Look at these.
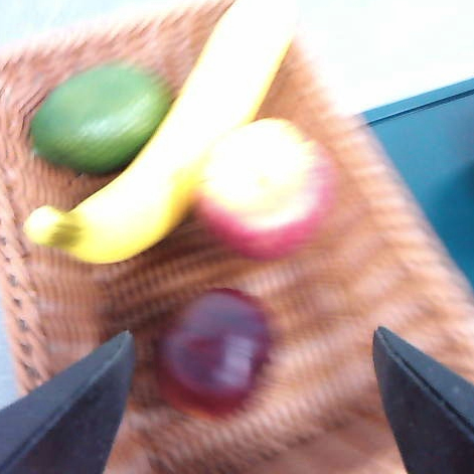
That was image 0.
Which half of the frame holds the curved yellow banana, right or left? left
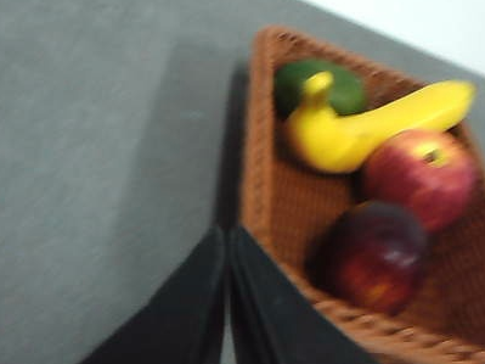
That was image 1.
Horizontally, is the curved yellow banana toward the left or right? right
